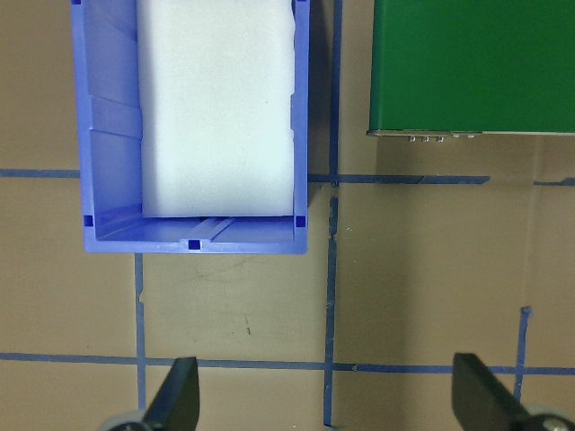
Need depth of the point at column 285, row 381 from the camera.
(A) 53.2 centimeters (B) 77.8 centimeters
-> (A)
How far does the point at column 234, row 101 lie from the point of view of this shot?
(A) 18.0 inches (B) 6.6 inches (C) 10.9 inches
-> (A)
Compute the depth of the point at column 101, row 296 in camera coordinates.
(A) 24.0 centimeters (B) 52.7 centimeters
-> (B)
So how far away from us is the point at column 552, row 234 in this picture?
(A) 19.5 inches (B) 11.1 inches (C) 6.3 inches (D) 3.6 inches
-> (A)
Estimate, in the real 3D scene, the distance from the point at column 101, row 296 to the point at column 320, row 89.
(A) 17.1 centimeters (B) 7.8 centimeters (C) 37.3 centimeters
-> (C)
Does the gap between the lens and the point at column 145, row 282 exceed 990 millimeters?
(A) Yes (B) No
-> (B)
